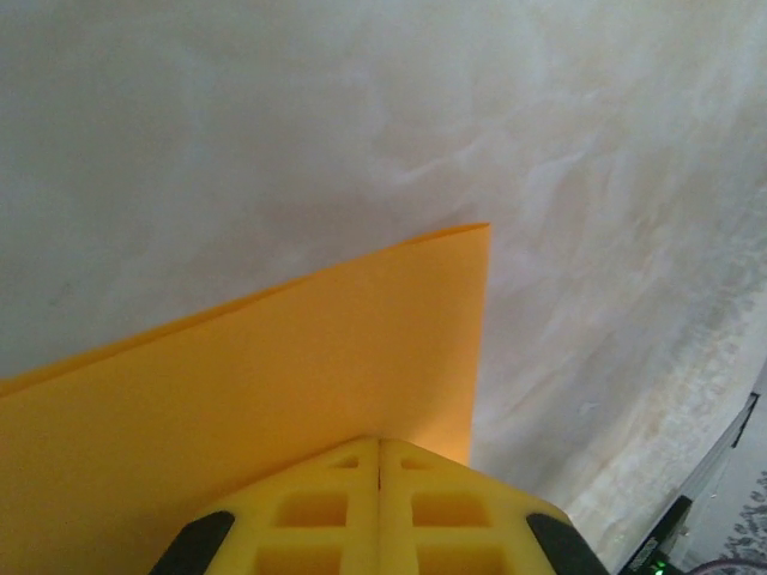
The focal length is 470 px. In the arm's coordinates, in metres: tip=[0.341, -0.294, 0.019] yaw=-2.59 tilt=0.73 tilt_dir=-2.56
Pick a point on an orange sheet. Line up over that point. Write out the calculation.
Orange sheet: pixel (124, 436)
Where the gripper would land: (372, 457)
Error right in the image: about -0.041 m
Error up in the image: about 0.029 m
Image right, in the arm's axes = (cos(yaw), sin(yaw)) = (cos(-2.59), sin(-2.59)) = (-0.852, -0.524)
Image up, in the arm's axes = (-sin(yaw), cos(yaw)) = (0.524, -0.852)
Move = error right * image right + error up * image up = -0.041 * (-0.852, -0.524) + 0.029 * (0.524, -0.852) = (0.050, -0.003) m
Goal = tip + move = (0.341, -0.294) + (0.050, -0.003) = (0.391, -0.297) m
Distance to move = sqrt(0.050^2 + (-0.003)^2) = 0.050 m
Already lined up (within 0.02 m)? 0.050 >= 0.02, so no
